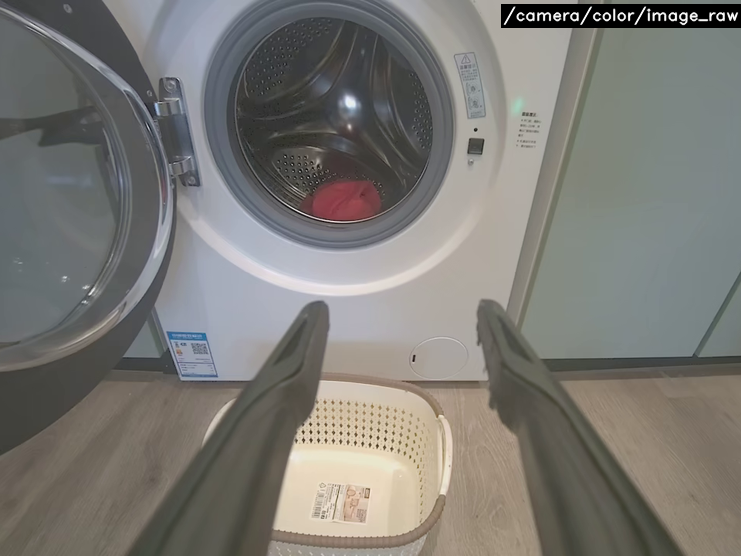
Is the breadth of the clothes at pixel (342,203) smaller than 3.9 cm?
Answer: no
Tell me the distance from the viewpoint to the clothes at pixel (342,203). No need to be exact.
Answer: 58 cm
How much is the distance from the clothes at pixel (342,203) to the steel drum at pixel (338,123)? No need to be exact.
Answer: 12 cm
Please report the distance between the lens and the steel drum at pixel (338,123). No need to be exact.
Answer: 52 cm
